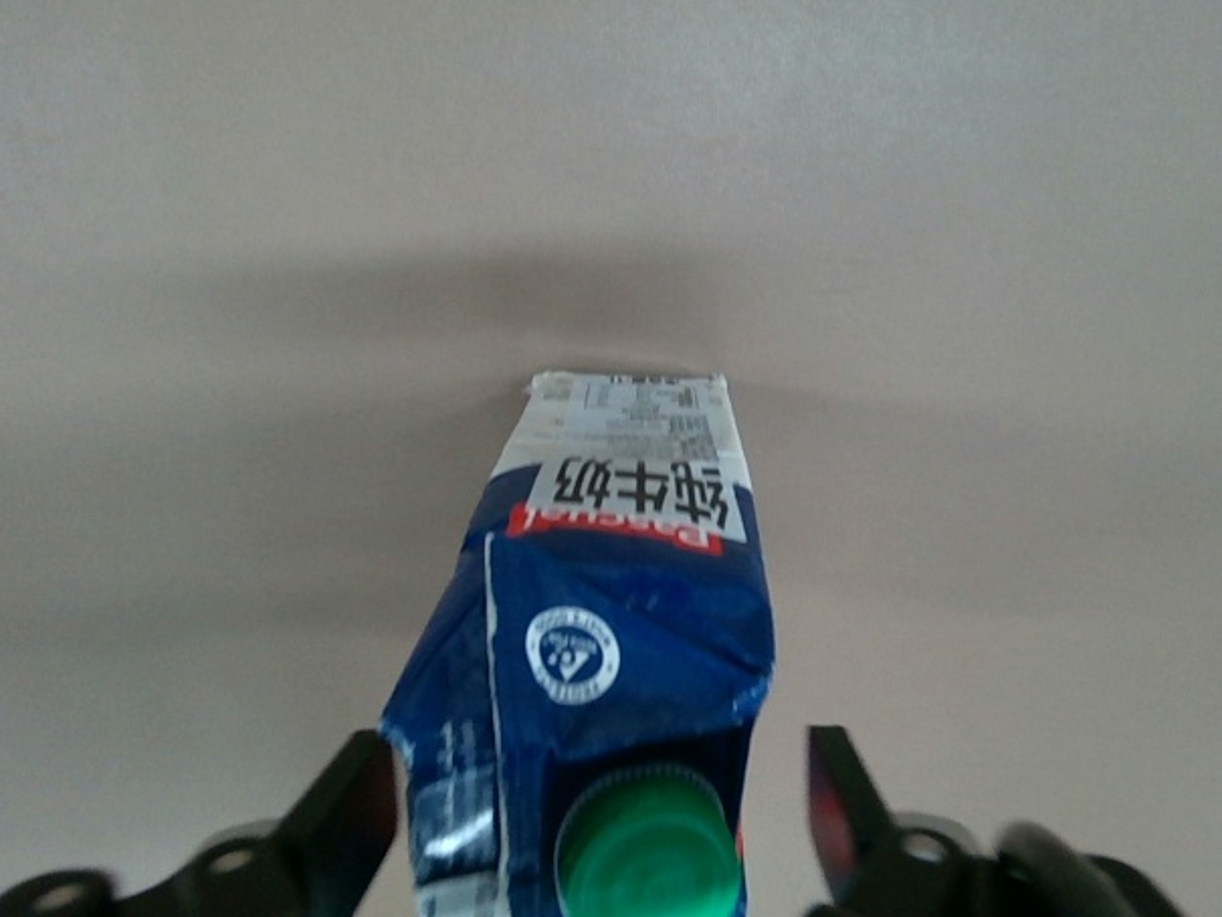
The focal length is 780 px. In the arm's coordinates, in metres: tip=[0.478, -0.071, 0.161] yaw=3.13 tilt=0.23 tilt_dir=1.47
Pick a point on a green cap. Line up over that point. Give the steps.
Green cap: at (647, 853)
Where the gripper would land: (599, 746)
Error right in the image ≈ 0.010 m
Error up in the image ≈ 0.007 m, ignoring height (the point only appears below the landing spot because of the viewpoint)
Image right, in the arm's axes = (cos(yaw), sin(yaw)) = (cos(3.13), sin(3.13)) = (-1.000, 0.012)
Image up, in the arm's axes = (-sin(yaw), cos(yaw)) = (-0.012, -1.000)
Move = error right × image right + error up × image up = 0.010 × (-1.000, 0.012) + 0.007 × (-0.012, -1.000) = (-0.010, -0.007) m
Target = tip + move = (0.478, -0.071) + (-0.010, -0.007) = (0.468, -0.078) m
Distance to move = √((-0.010)² + (-0.007)²) = 0.012 m
Lined up before moving (within 0.02 m)? 0.012 < 0.02, so yes
